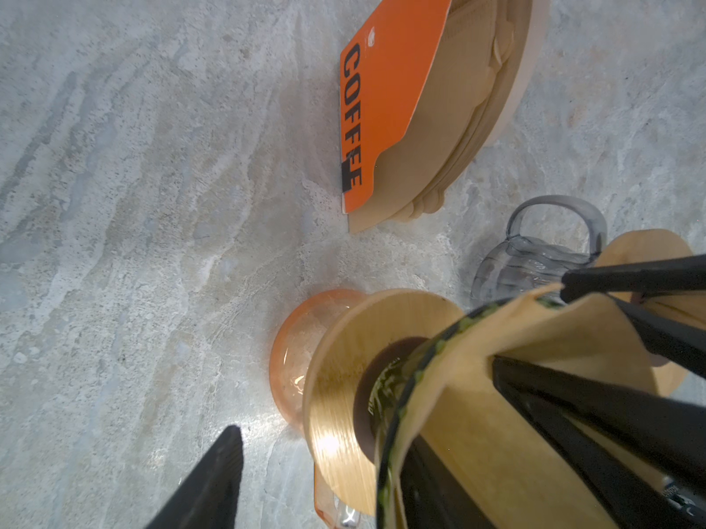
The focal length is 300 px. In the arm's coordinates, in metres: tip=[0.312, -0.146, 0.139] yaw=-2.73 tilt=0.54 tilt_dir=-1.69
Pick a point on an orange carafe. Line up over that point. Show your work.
Orange carafe: at (295, 338)
Spot straight below the gripper: (297, 399)
Gap right in the image ≈ 0.019 m
Gap up in the image ≈ 0.004 m
Image right, in the arm's axes = (cos(yaw), sin(yaw)) = (cos(-2.73), sin(-2.73)) = (-0.916, -0.400)
Image up, in the arm's axes = (-sin(yaw), cos(yaw)) = (0.400, -0.916)
Move = gap right · image right + gap up · image up = 0.019 · (-0.916, -0.400) + 0.004 · (0.400, -0.916) = (-0.016, -0.011) m
Target = tip + move = (0.312, -0.146) + (-0.016, -0.011) = (0.296, -0.157) m
Length of the move = √((-0.016)² + (-0.011)²) = 0.019 m
Already lined up (within 0.02 m)? 0.019 < 0.02, so yes
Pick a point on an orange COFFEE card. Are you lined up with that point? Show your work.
Orange COFFEE card: at (387, 91)
Spot straight below the gripper: (297, 399)
Gap right in the image ≈ 0.061 m
Gap up in the image ≈ 0.147 m
Image right, in the arm's axes = (cos(yaw), sin(yaw)) = (cos(-2.73), sin(-2.73)) = (-0.916, -0.400)
Image up, in the arm's axes = (-sin(yaw), cos(yaw)) = (0.400, -0.916)
Move = gap right · image right + gap up · image up = 0.061 · (-0.916, -0.400) + 0.147 · (0.400, -0.916) = (0.003, -0.159) m
Target = tip + move = (0.312, -0.146) + (0.003, -0.159) = (0.315, -0.305) m
Length of the move = √(0.003² + (-0.159)²) = 0.159 m
Lined up (within 0.02 m)? 0.159 ≥ 0.02, so no
